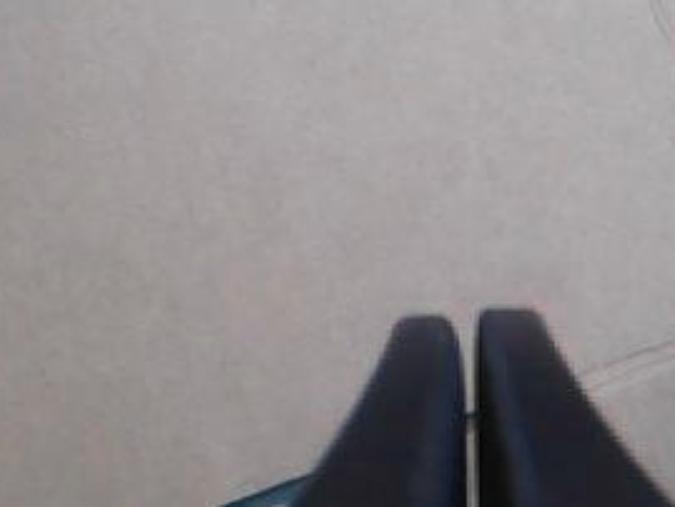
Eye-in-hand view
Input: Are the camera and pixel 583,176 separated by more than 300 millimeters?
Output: no
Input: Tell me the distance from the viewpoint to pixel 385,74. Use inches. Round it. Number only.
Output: 10
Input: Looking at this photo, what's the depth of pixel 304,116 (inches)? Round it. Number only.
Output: 10
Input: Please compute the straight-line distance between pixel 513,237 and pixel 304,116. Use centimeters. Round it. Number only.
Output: 5
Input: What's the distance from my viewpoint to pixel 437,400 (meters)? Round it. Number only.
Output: 0.10
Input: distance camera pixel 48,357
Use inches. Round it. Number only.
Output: 9
